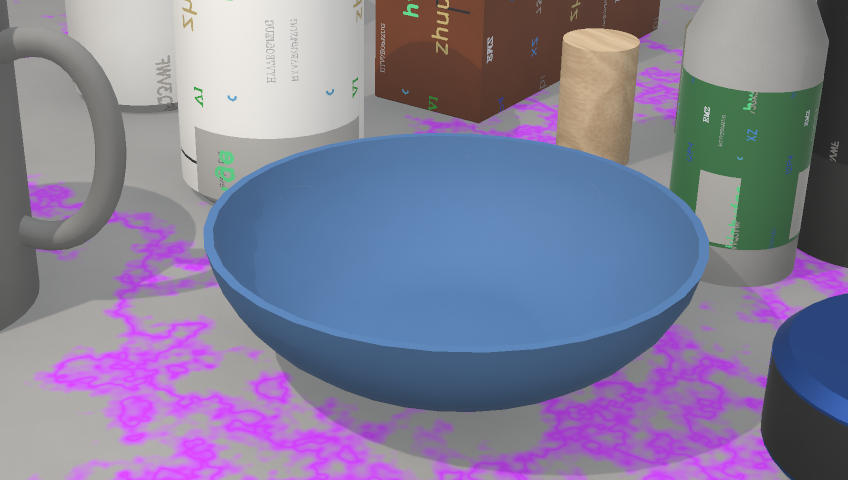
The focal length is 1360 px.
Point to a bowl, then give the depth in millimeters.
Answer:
(455, 266), 488 millimeters

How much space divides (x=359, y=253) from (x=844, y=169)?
0.587 ft

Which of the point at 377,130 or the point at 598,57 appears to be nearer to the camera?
the point at 598,57

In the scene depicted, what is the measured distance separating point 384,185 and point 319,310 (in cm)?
6.2

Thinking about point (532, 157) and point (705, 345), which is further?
point (532, 157)

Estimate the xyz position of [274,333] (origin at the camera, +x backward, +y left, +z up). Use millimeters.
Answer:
(-383, 42, -26)

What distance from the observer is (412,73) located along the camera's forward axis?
0.646 meters

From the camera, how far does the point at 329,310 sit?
1.507ft

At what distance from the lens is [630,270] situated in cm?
45.9

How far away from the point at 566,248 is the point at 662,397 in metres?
0.078

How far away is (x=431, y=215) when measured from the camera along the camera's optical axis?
0.497 metres

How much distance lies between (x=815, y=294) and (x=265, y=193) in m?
0.199

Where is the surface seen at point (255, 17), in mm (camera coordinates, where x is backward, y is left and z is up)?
(-499, 62, 82)

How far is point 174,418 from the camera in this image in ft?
1.337

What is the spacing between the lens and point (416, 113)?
2.115 ft

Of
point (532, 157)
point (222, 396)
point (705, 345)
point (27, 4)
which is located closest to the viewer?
point (222, 396)

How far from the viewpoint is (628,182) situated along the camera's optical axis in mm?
472

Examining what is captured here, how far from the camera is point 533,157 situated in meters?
0.494
